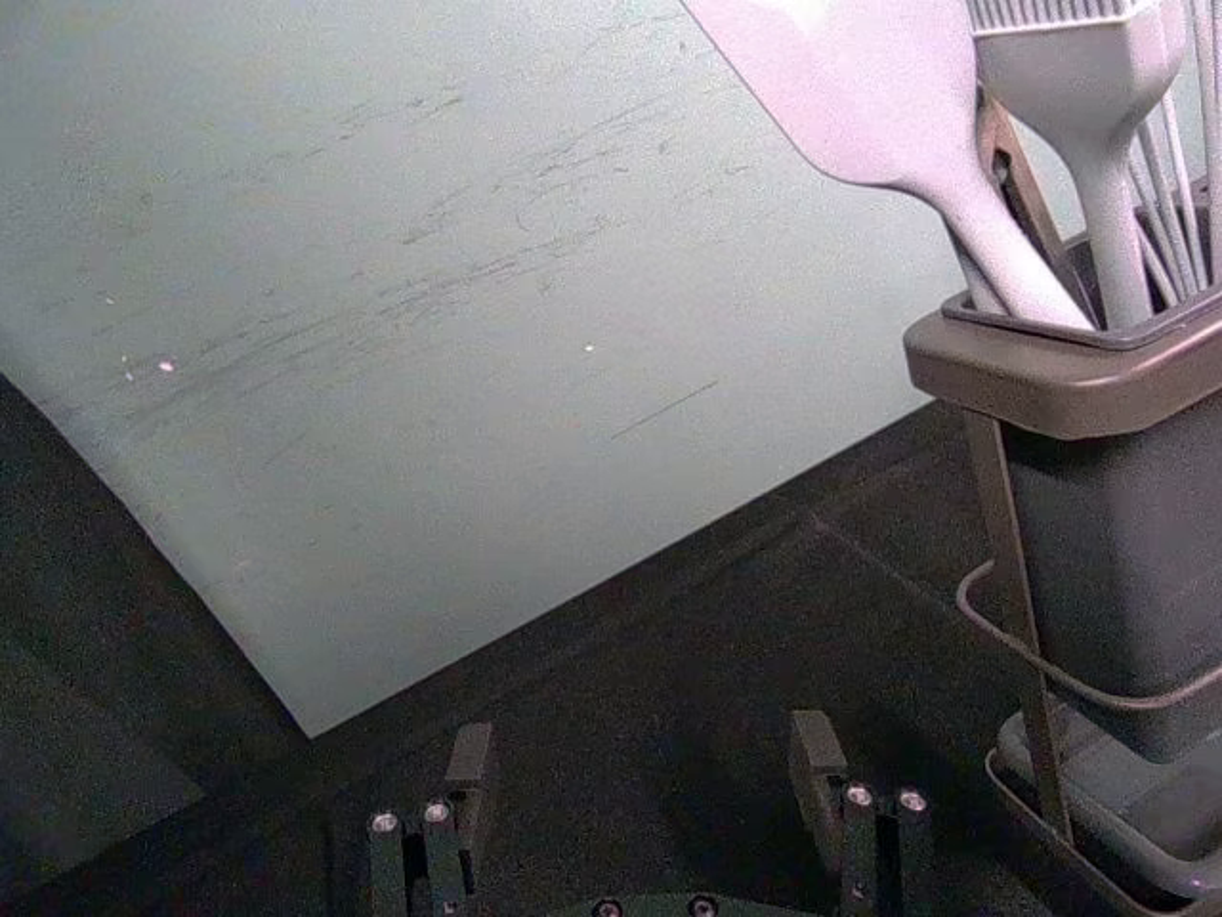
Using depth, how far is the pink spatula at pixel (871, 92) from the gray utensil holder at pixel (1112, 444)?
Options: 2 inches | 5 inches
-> 5 inches
